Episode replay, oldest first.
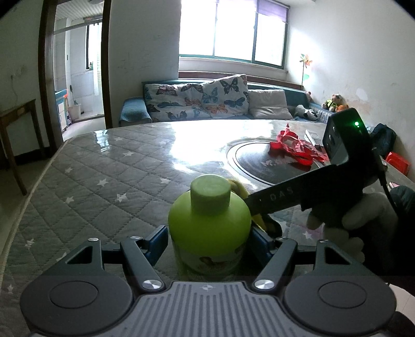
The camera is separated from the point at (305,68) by 92.9 in.
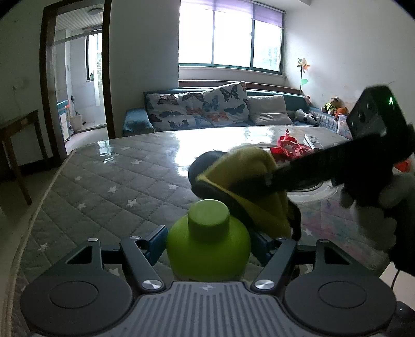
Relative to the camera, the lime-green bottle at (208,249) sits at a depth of 4.1 in.
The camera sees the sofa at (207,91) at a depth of 74.0 in.
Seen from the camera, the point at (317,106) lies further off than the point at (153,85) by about 23.0 in.
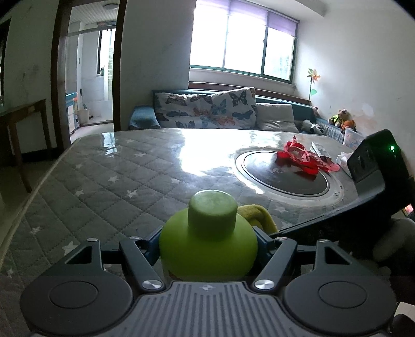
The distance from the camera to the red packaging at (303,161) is 20.3 in.
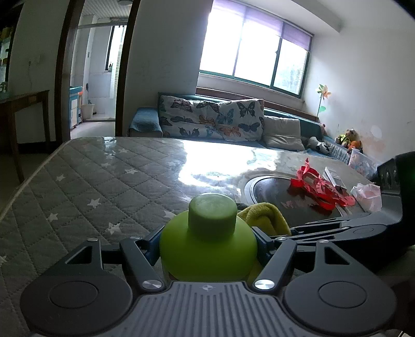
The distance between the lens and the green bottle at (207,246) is 4.1 in.
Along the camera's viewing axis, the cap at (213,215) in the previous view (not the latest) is 3.8 in out.
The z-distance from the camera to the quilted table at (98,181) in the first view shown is 13.1 in.
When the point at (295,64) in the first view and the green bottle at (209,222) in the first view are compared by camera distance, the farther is the point at (295,64) in the first view.
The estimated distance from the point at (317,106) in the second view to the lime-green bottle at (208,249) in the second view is 120.7 in.
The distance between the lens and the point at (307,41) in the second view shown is 82.8 in.
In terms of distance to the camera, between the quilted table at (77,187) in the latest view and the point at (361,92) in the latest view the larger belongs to the point at (361,92) in the latest view.
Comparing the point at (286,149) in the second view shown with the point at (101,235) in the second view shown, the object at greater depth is the point at (286,149) in the second view shown.
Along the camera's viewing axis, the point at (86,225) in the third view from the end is 10.4 in out.
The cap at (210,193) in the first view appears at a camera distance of 4.3 in.
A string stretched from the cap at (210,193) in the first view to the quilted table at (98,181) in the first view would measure 12.1 in.
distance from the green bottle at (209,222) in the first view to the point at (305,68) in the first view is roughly 128.8 in
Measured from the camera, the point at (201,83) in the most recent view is 96.0 in away.
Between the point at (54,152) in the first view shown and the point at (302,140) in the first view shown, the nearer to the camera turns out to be the point at (302,140) in the first view shown.
